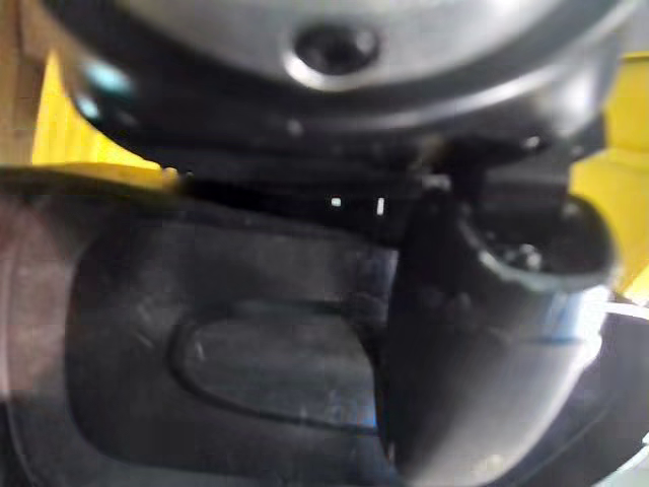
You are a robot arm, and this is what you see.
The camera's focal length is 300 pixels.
### Checking: how far is the housing at <224, 355> from my camera right now? Use mm. If it isn't there, say missing.
Approximately 107 millimeters.

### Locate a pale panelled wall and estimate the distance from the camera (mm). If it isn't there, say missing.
missing

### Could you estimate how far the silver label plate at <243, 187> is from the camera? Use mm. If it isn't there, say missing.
missing

### How far back from the lens is pixel <226, 216>? Use mm.
That's 91 millimeters.

